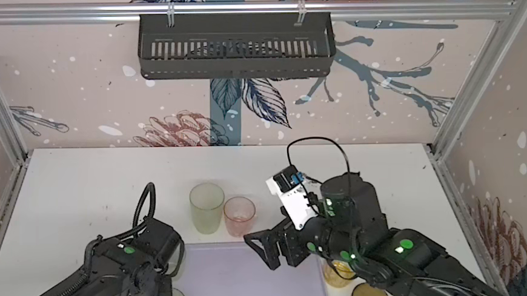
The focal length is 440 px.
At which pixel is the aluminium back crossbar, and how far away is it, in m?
(146, 12), 0.945 m
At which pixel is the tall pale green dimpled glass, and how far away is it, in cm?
(206, 200), 98.6 cm
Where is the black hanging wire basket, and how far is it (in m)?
(171, 46), 0.952 m
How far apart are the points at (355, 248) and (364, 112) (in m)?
0.729
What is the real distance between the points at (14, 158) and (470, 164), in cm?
122.8
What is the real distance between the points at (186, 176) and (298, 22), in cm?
49.8
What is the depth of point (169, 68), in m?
0.926
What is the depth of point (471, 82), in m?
1.081
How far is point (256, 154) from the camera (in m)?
1.248
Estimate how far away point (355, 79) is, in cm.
110.5
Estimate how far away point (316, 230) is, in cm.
65.0
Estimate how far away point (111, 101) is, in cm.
113.3
